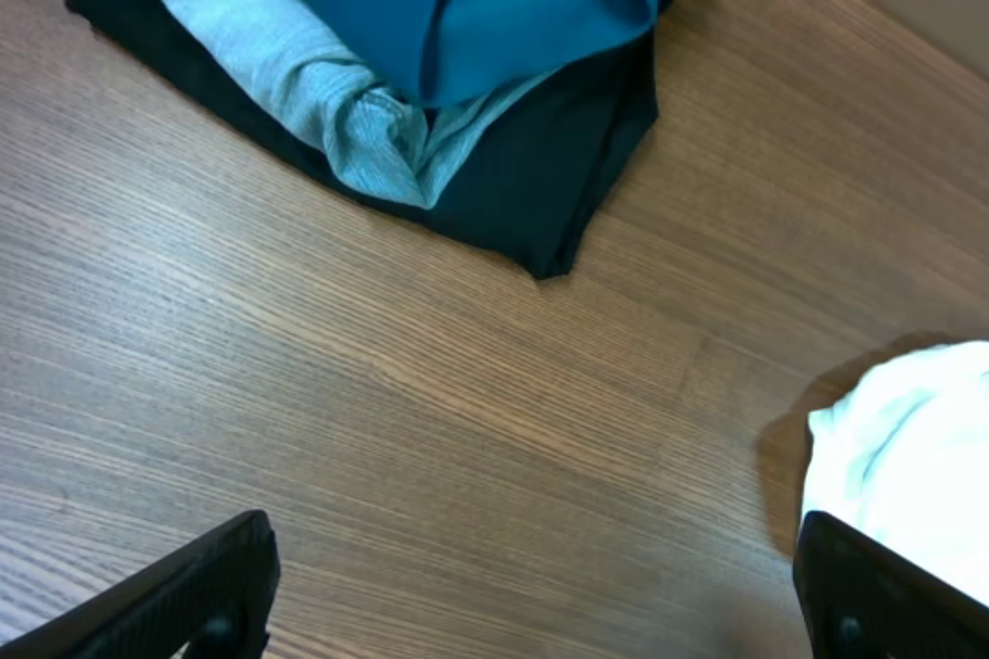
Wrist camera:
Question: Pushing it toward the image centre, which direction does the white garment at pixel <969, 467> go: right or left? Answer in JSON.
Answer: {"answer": "left"}

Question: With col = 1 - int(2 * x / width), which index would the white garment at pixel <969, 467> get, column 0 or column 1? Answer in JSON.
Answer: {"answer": "column 0"}

